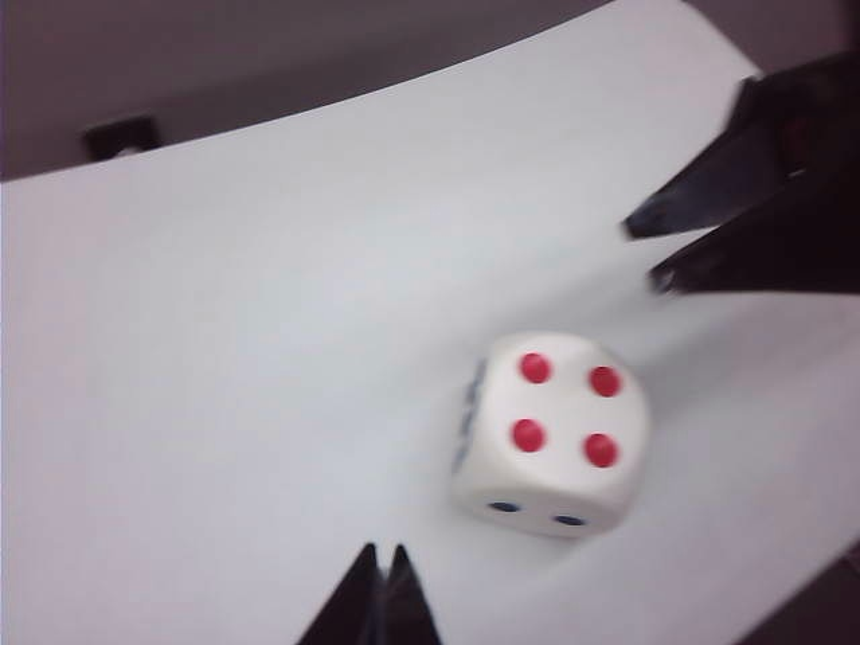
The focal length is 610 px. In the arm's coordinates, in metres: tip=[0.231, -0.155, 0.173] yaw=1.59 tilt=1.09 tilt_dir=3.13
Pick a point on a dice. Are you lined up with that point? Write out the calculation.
Dice: at (556, 423)
Going straight down, the gripper lands: below the picture
Error right in the picture ≈ 0.070 m
Error up in the picture ≈ 0.093 m
Picture right, in the arm's axes = (cos(yaw), sin(yaw)) = (cos(1.59), sin(1.59)) = (-0.019, 1.000)
Picture up, in the arm's axes = (-sin(yaw), cos(yaw)) = (-1.000, -0.019)
Move = error right × picture right + error up × picture up = 0.070 × (-0.019, 1.000) + 0.093 × (-1.000, -0.019) = (-0.094, 0.068) m
Goal = tip + move = (0.231, -0.155) + (-0.094, 0.068) = (0.137, -0.087) m
Length of the move = √((-0.094)² + 0.068²) = 0.116 m
Lined up (within 0.02 m)? 0.116 ≥ 0.02, so no
